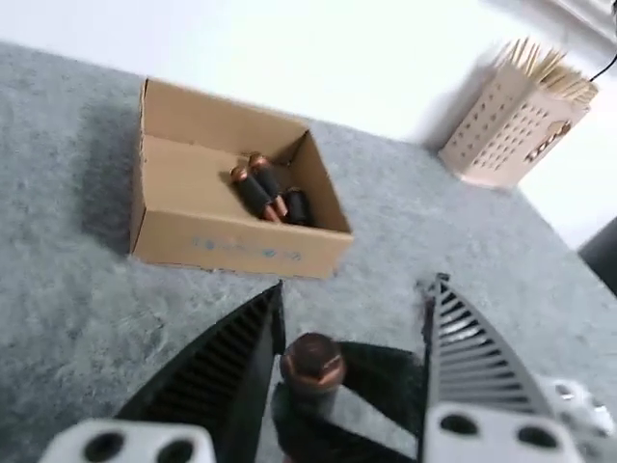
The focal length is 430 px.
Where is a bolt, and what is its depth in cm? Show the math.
Location: (311, 363)
Endpoints: (295, 340), (333, 393)
Apparent size = √((333 - 295)² + (393 - 340)²) = 65 px
Real size ≈ 2.1 cm
Distance = focal length · real size / apparent size = 430 · 2.1 / 65 = 13.9 cm
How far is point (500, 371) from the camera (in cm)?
8.8
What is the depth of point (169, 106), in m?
0.37
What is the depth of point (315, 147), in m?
0.41
